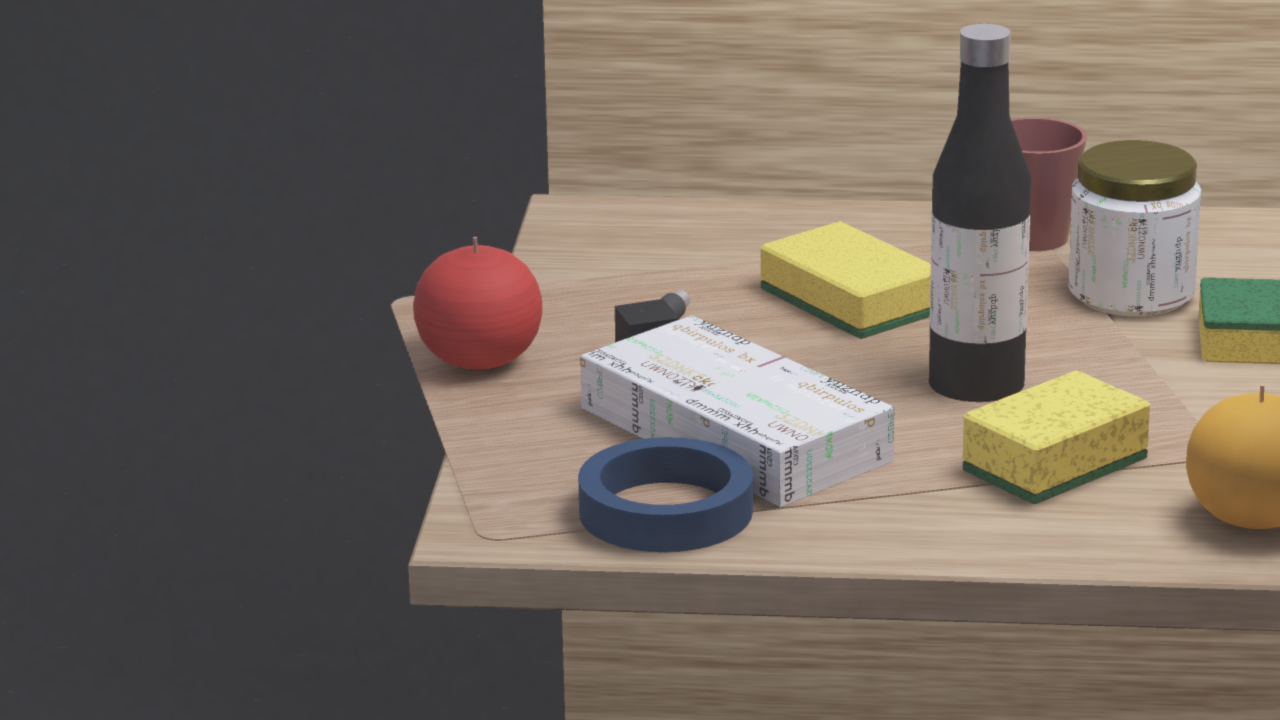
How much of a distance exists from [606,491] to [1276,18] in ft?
2.689

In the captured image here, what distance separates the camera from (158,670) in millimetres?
3444

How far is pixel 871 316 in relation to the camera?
7.275 ft

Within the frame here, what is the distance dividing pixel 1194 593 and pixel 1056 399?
17.9 centimetres

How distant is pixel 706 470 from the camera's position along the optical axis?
2.023m

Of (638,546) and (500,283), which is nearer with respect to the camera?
(638,546)

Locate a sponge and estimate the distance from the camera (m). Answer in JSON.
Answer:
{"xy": [1055, 436], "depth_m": 1.998}

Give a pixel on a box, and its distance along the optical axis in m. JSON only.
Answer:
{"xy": [740, 406], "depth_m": 2.045}

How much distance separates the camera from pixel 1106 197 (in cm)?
221.9

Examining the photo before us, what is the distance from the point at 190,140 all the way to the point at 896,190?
2.337 meters

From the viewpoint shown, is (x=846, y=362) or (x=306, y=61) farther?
(x=306, y=61)

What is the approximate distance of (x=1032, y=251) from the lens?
234.9cm

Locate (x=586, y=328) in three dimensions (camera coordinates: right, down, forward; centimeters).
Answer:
(-3.5, -2.1, 224.4)

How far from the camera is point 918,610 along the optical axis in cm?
193.5

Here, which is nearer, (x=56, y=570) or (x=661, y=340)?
(x=661, y=340)

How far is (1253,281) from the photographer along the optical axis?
2223 millimetres

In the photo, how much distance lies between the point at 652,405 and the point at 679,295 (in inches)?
7.64

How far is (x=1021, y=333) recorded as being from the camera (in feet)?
6.975

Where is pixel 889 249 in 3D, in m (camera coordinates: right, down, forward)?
(0.165, -0.073, 2.274)
